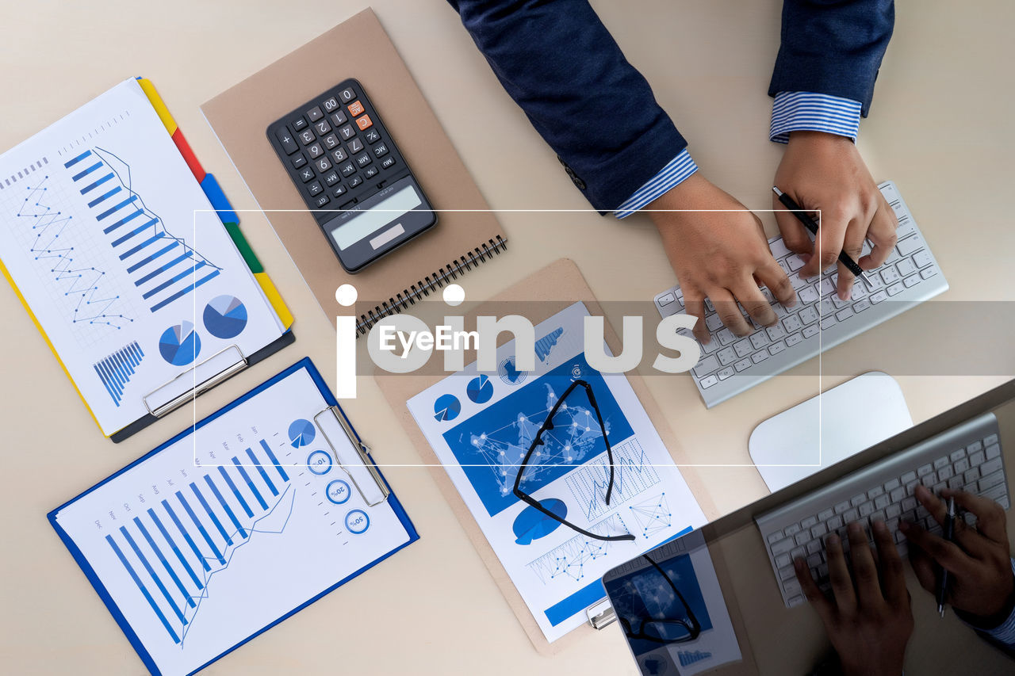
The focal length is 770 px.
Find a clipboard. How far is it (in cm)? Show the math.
Position in the image: (536, 310)
Opposite edges: (533, 644), (536, 273)
Size in the image = √((536 − 533)² + (644 − 273)²) = 371 px
Actual size ≈ 38.6 cm
Depth = focal length × actual size / size in the image = 770 × 38.6 / 371 = 80.1 cm
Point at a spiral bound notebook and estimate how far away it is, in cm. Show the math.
Position in the image: (411, 137)
Opposite edges: (277, 61), (445, 283)
Size in the image = √((445 − 277)² + (283 − 61)²) = 278 px
Actual size ≈ 28.6 cm
Depth = focal length × actual size / size in the image = 770 × 28.6 / 278 = 79.2 cm
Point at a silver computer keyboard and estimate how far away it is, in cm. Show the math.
Position in the image: (813, 313)
Opposite edges: (691, 372), (931, 253)
Size in the image = √((931 − 691)² + (372 − 253)²) = 268 px
Actual size ≈ 26.8 cm
Depth = focal length × actual size / size in the image = 770 × 26.8 / 268 = 77.0 cm
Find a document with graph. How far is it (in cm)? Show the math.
Position in the image: (231, 527)
Opposite edges: (101, 593), (354, 456)
Size in the image = √((354 − 101)² + (593 − 456)²) = 288 px
Actual size ≈ 30.3 cm
Depth = focal length × actual size / size in the image = 770 × 30.3 / 288 = 81.0 cm
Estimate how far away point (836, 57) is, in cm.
75.4
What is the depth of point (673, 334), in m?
0.791
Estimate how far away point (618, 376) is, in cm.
80.2
